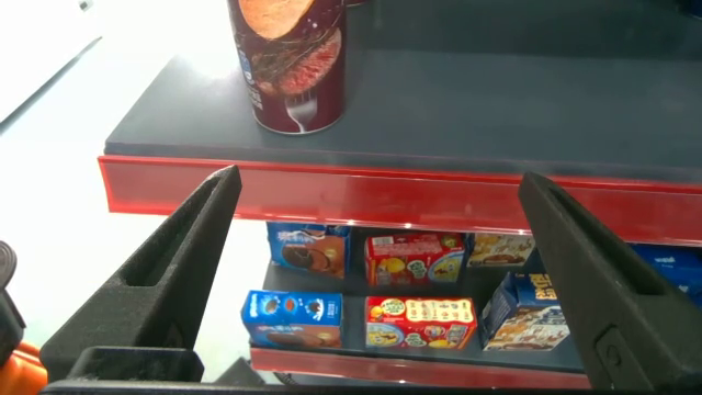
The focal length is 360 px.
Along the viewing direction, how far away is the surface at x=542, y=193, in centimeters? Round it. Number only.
11
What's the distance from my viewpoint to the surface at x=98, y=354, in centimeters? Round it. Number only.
6
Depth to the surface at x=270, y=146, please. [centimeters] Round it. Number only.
23
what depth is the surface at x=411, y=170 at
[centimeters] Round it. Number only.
22
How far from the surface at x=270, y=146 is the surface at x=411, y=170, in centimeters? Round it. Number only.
9
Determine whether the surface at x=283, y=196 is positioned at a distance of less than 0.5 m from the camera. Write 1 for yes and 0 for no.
1
